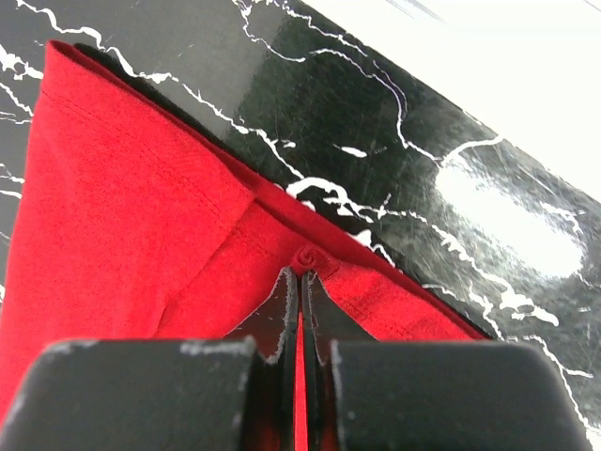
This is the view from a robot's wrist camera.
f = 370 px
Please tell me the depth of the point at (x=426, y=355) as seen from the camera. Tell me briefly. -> Estimated at 3.3 cm.
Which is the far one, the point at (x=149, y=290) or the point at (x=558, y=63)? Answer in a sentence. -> The point at (x=149, y=290) lies farther out.
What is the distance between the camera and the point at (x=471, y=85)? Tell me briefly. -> About 13.5 cm from the camera.
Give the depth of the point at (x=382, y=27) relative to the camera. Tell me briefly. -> Looks like 13.6 cm.
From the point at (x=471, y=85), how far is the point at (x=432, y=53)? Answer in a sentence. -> The distance is about 1.9 cm.
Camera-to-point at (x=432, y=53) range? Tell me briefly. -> Roughly 13.5 cm.
